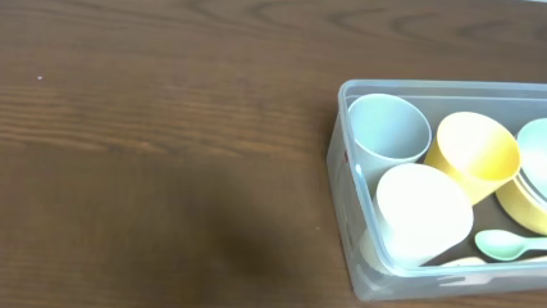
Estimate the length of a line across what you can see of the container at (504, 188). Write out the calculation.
Physical size ≈ 19.5 cm
Endpoints: (504, 84), (504, 290)
Size in the image = 290 - 84 = 206 px
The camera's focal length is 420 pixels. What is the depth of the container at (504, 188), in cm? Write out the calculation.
Depth = focal length × physical size / size in the image = 420 × 19.5 / 206 = 39.8 cm
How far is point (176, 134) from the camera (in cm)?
43.6
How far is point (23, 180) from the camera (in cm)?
38.4
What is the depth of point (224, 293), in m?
0.355
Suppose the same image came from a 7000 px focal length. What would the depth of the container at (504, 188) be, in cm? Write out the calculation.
Depth = focal length × physical size / size in the image = 7000 × 19.5 / 206 = 662.6 cm
